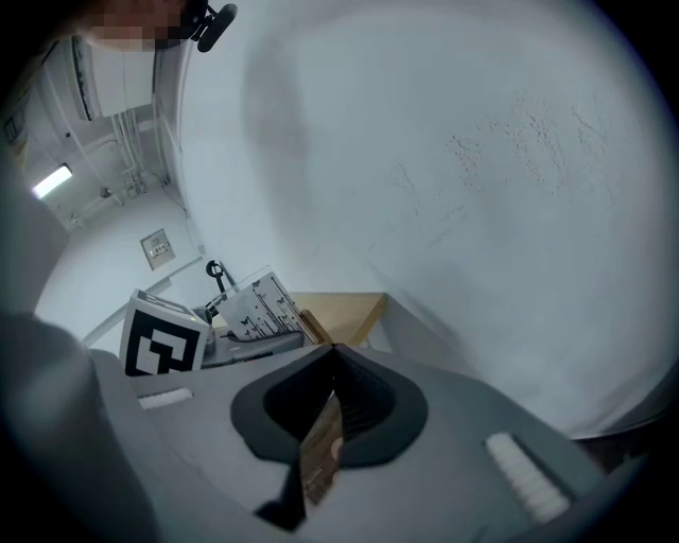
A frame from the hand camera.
Could you estimate how far pixel 447,188 is from the camera? (Unit: millimetres) Digits only.
145
By what amount is pixel 259,259 deeper than pixel 404,298? (Unit: millimetres) Digits only.
352
Between pixel 357,278 and pixel 422,305, which is nearer the lens?
pixel 422,305
Would you say pixel 352,162 lies more than 80 mm from where the camera is? Answer yes or no.
yes
